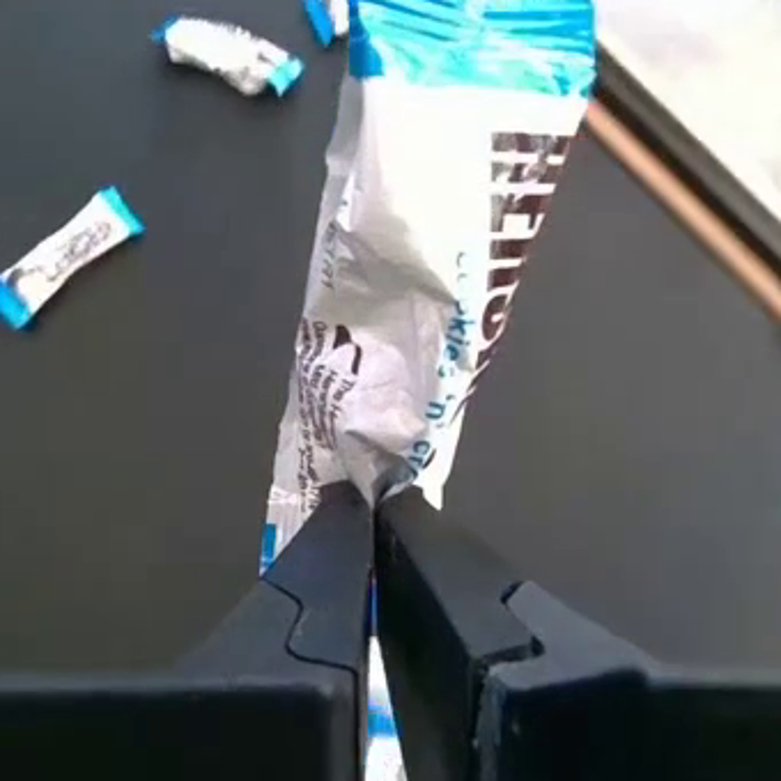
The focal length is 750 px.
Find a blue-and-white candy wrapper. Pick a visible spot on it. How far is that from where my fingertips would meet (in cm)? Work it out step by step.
Where the fingertips would meet: pixel (381, 515), depth: about 10.9 cm
Blue-and-white candy wrapper: pixel (210, 44), depth: about 45.7 cm
Ahead = object depth - fingertip depth = 45.7 - 10.9 = 34.8 cm
Right of the fingertips: about -7.2 cm
Down from the fingertips: about -23.1 cm
Total distance = sqrt(ahead^2 + right^2 + down^2) = sqrt(34.8^2 + (-7.2)^2 + (-23.1)^2) = 42.4 cm
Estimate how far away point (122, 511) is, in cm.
40.6
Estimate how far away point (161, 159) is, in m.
0.45
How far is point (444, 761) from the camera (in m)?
0.07
